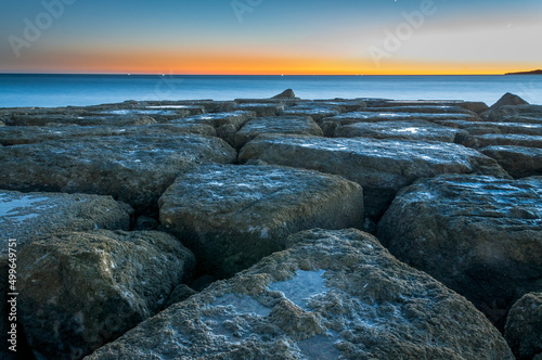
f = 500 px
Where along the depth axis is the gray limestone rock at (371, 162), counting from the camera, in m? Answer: ~3.652 metres.
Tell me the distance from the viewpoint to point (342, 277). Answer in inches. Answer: ~90.5 inches.
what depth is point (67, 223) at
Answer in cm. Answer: ~270.1 centimetres.
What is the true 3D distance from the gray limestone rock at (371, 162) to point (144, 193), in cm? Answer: ~163.6 centimetres.
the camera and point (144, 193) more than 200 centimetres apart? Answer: Yes.
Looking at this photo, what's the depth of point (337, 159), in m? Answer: ~3.742 metres.
